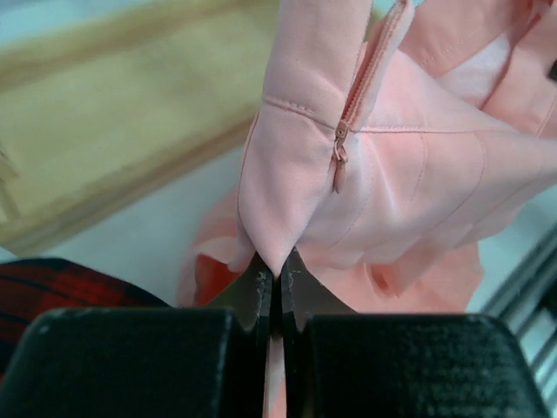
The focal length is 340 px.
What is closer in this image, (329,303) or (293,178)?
(329,303)

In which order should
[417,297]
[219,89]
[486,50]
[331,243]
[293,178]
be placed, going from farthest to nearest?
[219,89] > [417,297] > [486,50] > [331,243] > [293,178]

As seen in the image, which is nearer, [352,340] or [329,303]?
[352,340]

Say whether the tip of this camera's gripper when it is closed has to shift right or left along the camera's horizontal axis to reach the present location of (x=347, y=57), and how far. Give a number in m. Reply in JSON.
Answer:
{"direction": "right", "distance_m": 0.022}

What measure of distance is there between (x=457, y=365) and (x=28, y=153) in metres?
0.469

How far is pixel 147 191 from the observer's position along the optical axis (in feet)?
1.234

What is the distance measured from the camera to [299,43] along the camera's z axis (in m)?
0.100

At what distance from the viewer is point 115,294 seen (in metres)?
0.193

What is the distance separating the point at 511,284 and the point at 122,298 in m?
0.430

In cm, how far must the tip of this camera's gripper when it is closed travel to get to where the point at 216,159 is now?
29.0

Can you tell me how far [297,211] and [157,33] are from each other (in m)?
0.497

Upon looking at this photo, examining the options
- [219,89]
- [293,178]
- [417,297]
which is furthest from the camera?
[219,89]

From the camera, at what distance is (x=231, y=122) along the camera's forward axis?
15.32 inches

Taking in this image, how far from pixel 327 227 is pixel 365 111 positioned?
5.8cm

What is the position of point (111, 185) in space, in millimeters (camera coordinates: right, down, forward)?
(-168, -21, 341)

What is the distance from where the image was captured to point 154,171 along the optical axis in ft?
1.182

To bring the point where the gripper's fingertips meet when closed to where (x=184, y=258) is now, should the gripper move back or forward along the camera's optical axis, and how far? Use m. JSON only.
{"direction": "forward", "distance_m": 0.209}

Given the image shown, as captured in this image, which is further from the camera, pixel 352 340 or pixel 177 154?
pixel 177 154

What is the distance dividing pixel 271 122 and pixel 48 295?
167 millimetres

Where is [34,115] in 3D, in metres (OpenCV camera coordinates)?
(-0.293, -0.107, 0.406)

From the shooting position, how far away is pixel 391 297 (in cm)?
27.3

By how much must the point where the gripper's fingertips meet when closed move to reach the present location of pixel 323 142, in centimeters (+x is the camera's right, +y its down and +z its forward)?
(1.6, -3.8, -4.2)

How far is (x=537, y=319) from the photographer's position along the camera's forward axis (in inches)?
15.23

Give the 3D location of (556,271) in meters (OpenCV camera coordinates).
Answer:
(0.349, 0.083, 0.418)

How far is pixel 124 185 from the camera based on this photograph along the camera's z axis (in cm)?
34.8

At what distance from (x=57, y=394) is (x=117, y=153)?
16.47 inches

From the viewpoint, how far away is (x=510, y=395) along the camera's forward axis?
2.9cm
